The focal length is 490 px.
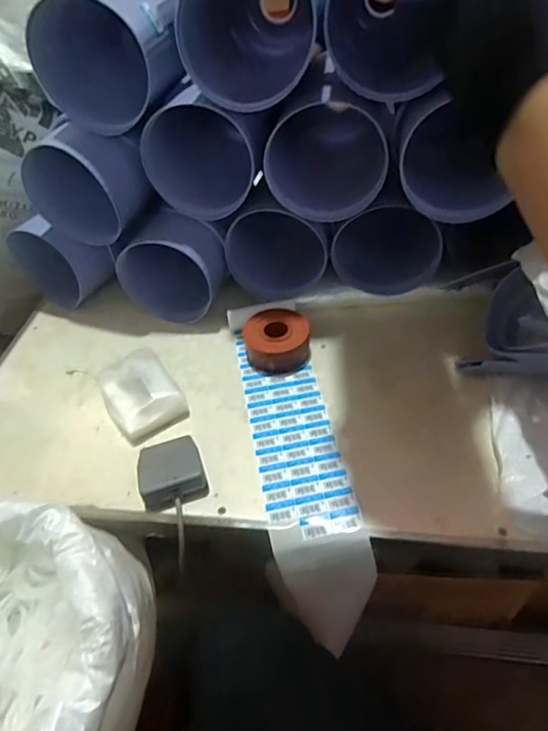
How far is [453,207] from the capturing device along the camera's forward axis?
0.615 m

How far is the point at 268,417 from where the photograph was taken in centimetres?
68.7

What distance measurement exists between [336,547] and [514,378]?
1.158 feet

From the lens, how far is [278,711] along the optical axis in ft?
2.851

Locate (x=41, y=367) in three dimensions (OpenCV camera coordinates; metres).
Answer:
(-0.380, 0.002, 0.798)

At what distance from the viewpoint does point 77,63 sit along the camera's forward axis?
0.668m

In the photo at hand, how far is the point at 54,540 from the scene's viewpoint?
0.519 m

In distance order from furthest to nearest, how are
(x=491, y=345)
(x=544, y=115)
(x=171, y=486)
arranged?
1. (x=491, y=345)
2. (x=171, y=486)
3. (x=544, y=115)

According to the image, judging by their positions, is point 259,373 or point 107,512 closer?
point 107,512

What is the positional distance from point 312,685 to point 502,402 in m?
0.633

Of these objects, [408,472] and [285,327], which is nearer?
[408,472]

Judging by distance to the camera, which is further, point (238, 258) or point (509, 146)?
point (238, 258)

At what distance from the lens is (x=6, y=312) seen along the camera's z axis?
3.245 ft

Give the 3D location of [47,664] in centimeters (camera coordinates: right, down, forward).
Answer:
(-24.8, 32.7, 53.4)

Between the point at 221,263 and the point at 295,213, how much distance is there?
16.3 cm

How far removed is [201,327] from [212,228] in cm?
16.6

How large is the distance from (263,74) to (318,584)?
2.498 feet

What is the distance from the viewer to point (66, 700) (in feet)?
1.419

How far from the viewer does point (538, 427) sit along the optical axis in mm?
633

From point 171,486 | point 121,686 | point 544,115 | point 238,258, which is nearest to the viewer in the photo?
point 544,115

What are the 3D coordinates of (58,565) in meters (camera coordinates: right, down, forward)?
(-0.226, 0.211, 0.513)

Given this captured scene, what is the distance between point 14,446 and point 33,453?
33 millimetres

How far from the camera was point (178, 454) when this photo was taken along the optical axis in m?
0.621
